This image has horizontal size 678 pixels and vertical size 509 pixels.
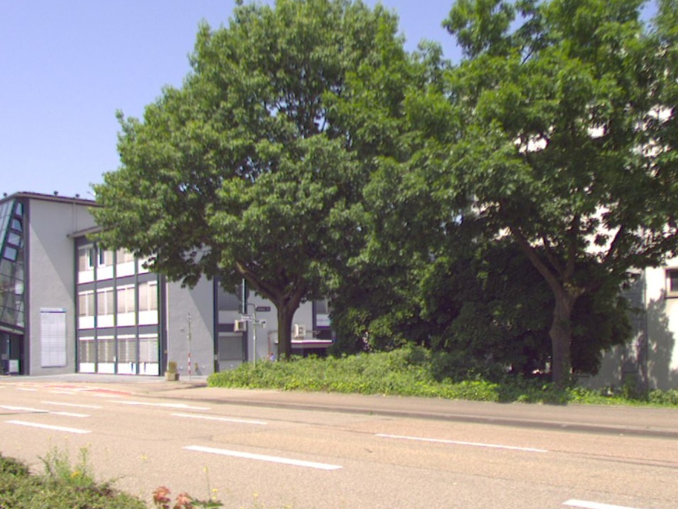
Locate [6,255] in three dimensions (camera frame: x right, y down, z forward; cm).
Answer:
(-2780, 12, 6196)

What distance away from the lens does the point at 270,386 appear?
24198mm

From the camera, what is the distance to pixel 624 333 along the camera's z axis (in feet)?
76.9

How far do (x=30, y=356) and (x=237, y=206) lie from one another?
31943 millimetres

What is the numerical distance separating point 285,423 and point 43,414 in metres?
6.06

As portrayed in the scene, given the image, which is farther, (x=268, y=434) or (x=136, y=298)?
(x=136, y=298)

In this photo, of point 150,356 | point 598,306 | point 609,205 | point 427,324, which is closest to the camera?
point 609,205

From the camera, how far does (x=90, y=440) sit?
11.7 metres

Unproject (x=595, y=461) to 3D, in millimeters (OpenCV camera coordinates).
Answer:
(3409, 2665, 9698)

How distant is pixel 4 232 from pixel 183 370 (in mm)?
18440

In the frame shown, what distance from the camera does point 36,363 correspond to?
185ft

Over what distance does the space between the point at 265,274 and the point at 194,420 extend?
17374 millimetres

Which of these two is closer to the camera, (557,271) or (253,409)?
(253,409)

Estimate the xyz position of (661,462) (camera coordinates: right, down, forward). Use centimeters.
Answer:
(421, 264, 955)

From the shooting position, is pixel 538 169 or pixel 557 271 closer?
pixel 538 169

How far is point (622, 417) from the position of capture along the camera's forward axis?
15.1 meters

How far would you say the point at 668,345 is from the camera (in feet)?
92.6

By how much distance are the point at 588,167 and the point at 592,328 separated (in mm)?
6536

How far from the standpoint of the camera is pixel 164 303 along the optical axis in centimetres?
4977

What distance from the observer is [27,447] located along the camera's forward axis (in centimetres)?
1090

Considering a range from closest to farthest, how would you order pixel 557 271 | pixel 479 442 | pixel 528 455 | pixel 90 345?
pixel 528 455
pixel 479 442
pixel 557 271
pixel 90 345

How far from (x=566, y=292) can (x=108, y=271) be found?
40962mm

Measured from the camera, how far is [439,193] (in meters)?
18.9
